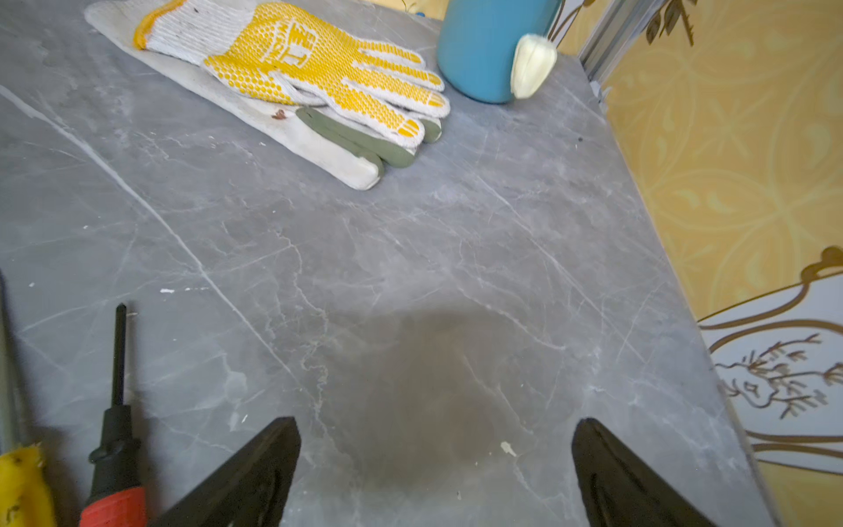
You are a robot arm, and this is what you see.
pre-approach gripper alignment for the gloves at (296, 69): Left 4.3 inches, then up 4.5 inches
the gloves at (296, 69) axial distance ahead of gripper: 8.5 inches
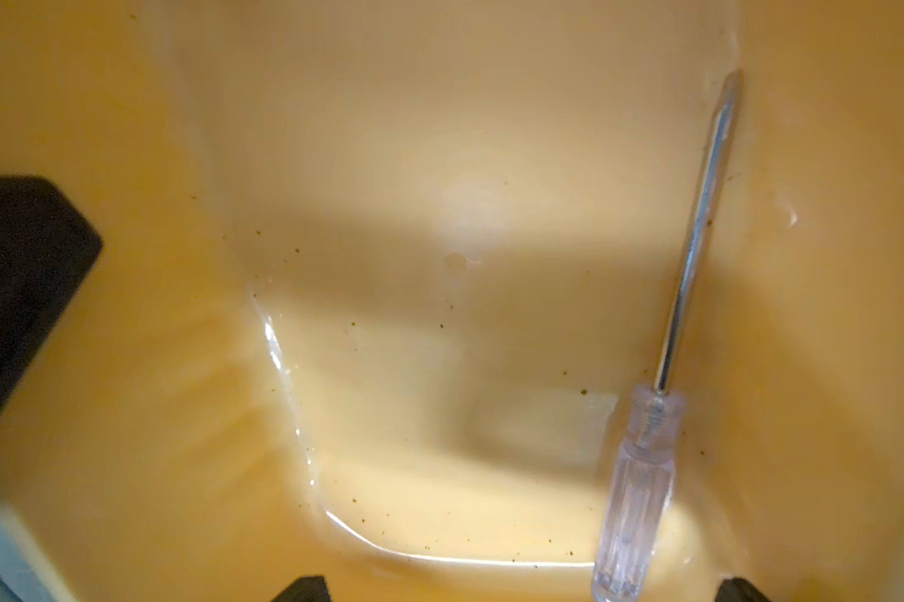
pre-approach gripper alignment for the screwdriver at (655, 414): Right 1.7 inches, then up 0.7 inches
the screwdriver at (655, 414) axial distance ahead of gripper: 1.8 inches
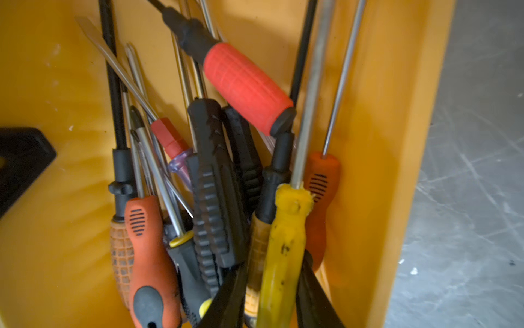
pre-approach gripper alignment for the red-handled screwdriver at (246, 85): Left 0.3 inches, then up 3.2 inches
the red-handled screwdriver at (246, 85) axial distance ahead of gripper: 0.8 inches
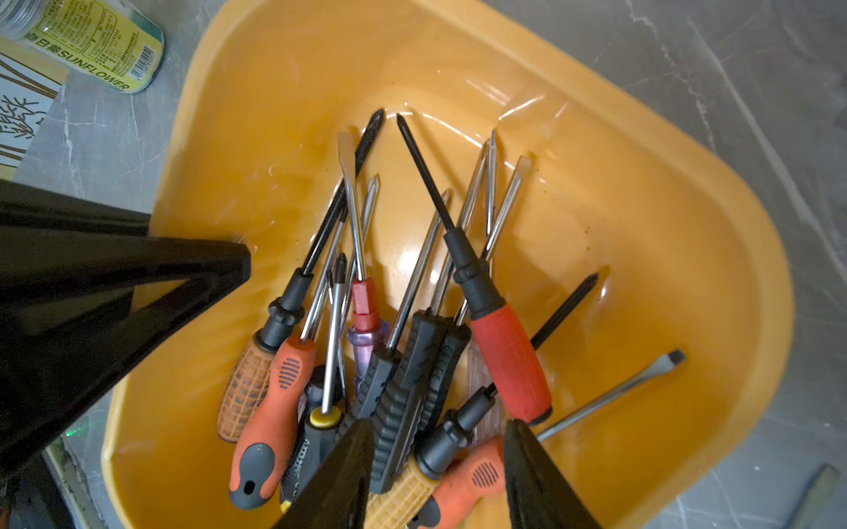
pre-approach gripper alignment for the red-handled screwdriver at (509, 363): Right 1.2 inches, then up 0.1 inches
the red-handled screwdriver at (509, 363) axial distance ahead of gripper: 1.1 inches
